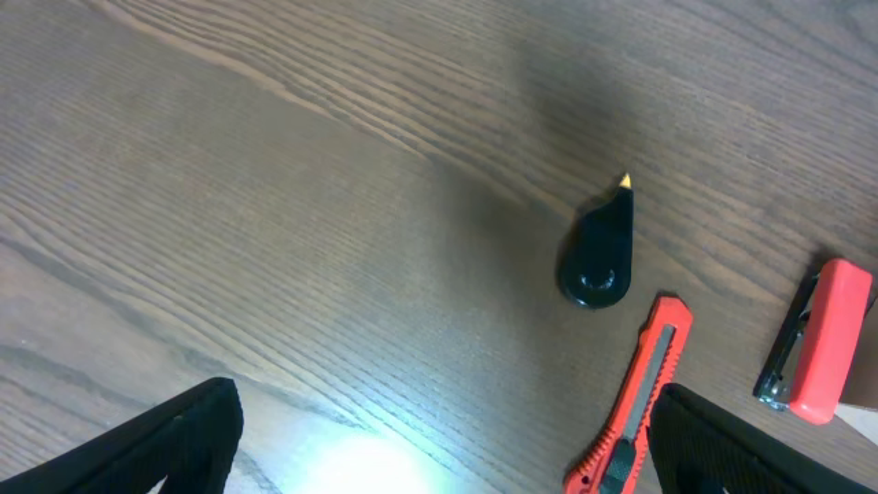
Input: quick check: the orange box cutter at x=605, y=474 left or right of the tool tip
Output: right
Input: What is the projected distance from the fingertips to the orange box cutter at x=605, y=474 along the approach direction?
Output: 4.5 in
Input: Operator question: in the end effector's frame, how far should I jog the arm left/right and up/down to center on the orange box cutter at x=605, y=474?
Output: right by 4.0 in, then down by 6.8 in
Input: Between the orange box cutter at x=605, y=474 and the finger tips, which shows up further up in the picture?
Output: the finger tips
